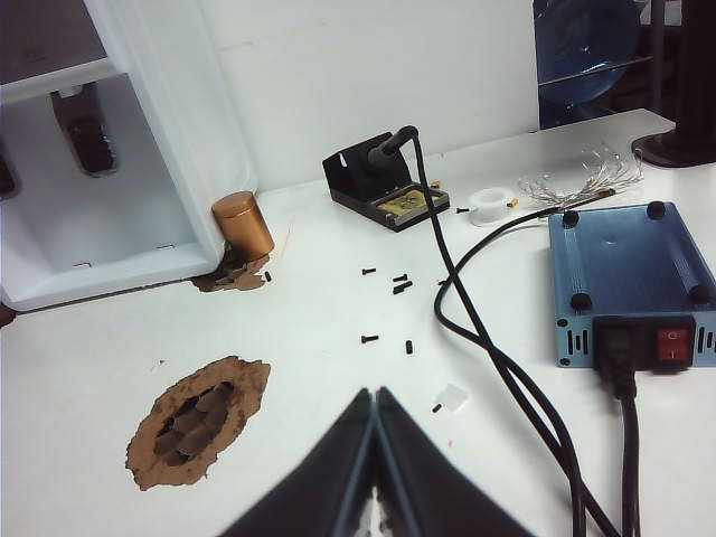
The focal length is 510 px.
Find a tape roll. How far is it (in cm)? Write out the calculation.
Location: (488, 201)
Endpoints: (472, 209), (512, 199)
Apparent size = sqrt((512 - 472)^2 + (209 - 199)^2) = 41 px
Actual size ≈ 4.0 cm
Distance = focal length * actual size / apparent size = 510 * 4.0 / 41 = 49.8 cm
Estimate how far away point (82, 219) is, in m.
0.562
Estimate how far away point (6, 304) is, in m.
0.568
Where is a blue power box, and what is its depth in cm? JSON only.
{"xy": [632, 273], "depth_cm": 32.9}
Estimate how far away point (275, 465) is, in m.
0.305
